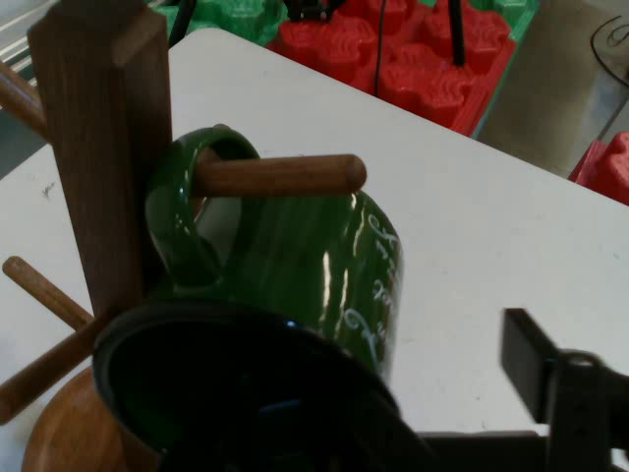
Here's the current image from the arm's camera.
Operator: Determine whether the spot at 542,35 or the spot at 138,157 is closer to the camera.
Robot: That's the spot at 138,157.
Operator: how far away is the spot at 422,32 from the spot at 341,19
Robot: Roughly 11.8 cm.
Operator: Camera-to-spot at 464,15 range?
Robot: I'd estimate 92.4 cm.
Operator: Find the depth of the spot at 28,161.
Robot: Around 53.1 cm.
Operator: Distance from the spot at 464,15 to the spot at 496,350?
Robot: About 63.0 cm, straight-line.
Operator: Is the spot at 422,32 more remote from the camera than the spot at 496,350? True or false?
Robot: True.
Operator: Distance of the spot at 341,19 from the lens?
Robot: Approximately 84.7 cm.
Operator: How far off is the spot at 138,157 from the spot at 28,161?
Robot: Roughly 43.8 cm in a straight line.
